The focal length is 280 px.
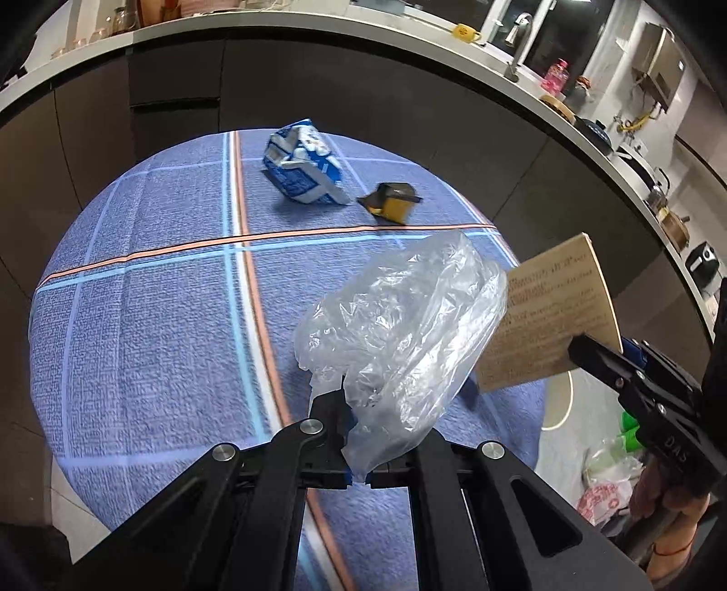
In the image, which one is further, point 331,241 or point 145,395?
point 331,241

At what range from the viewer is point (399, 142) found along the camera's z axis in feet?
2.375

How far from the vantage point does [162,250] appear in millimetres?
198

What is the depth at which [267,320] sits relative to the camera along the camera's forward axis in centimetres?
19.2

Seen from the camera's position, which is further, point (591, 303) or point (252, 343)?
point (252, 343)

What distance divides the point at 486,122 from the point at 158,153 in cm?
82.4

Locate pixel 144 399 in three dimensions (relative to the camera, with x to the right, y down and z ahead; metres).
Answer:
(-0.136, 0.060, 0.132)

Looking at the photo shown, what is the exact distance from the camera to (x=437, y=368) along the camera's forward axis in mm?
82

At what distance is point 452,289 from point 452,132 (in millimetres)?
813

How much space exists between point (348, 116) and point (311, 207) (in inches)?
22.64

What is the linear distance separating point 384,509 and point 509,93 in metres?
0.932

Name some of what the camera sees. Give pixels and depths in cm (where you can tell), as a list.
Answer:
- round blue-cloth table (149, 282): 17.8 cm
- crumpled clear plastic bag (400, 328)
- carton (550, 314): 13.8 cm

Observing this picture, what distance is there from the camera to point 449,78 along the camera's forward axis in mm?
538

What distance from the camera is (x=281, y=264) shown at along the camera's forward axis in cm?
22.4

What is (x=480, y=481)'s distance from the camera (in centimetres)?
6.0

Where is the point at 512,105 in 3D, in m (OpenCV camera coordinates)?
(0.459, -0.591, 0.568)

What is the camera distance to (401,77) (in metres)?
0.550

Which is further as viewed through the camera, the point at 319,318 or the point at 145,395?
the point at 145,395
